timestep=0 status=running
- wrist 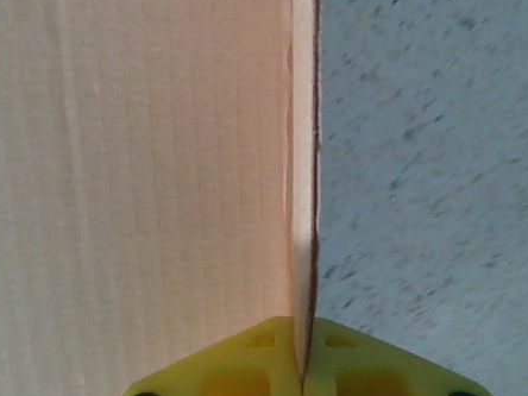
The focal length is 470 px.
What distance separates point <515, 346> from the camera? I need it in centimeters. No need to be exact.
23
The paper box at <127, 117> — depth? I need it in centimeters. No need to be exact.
11
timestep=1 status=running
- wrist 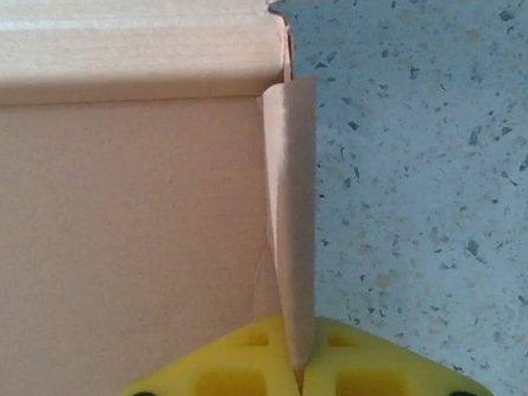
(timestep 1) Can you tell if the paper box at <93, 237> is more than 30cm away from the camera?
No
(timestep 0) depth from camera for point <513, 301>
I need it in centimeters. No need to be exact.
21
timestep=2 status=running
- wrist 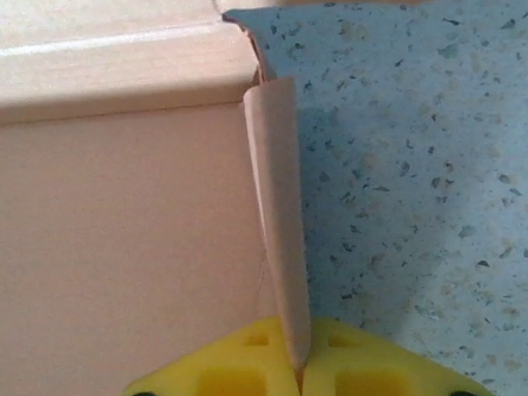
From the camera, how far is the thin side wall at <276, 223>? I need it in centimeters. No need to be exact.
7
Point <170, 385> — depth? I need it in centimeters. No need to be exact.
7
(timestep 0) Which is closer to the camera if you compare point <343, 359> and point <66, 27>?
point <343, 359>
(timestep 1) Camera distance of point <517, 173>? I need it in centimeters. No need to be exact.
13
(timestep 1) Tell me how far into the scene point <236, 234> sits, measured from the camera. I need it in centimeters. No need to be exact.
11
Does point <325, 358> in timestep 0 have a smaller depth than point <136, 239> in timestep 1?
Yes
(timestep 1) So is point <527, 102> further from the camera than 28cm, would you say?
No
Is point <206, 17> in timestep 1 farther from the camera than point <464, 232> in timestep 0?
No
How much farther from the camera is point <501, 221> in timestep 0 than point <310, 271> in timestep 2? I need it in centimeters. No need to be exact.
7
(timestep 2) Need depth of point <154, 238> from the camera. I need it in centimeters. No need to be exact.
11
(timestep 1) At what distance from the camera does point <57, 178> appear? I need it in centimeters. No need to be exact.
12
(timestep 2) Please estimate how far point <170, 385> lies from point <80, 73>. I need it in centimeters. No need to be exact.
8
